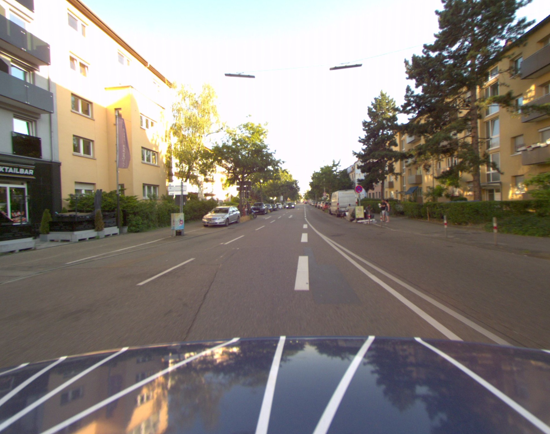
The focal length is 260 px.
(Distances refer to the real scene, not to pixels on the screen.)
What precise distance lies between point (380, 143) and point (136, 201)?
28.0 m

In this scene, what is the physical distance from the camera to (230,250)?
390 inches

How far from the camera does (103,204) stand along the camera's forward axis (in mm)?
16379

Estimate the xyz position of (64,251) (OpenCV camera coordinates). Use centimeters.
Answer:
(-851, 139, 1101)

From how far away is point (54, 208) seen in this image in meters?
16.0

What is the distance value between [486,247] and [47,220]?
1848 cm

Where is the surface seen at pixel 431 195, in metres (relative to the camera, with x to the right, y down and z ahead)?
(17.35, -2.37, 28.37)

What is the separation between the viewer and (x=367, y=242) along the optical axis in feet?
34.6

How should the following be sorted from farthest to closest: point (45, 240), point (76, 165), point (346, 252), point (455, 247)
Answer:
point (76, 165) → point (45, 240) → point (455, 247) → point (346, 252)

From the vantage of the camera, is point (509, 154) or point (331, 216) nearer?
point (509, 154)

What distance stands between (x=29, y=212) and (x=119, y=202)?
13.7 ft

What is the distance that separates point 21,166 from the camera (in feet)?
46.9

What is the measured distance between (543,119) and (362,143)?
69.3 ft

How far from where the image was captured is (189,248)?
11.1 m

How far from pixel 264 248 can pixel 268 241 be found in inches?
75.1

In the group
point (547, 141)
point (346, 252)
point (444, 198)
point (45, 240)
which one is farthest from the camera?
point (444, 198)

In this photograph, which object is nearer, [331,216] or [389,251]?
[389,251]

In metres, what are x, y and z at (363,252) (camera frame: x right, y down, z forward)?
(2.86, 1.13, 8.40)

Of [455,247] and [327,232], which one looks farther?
[327,232]

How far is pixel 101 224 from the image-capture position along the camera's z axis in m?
14.1

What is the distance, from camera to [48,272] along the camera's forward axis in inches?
310

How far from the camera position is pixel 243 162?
22.5 metres

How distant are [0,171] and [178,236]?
29.1 feet
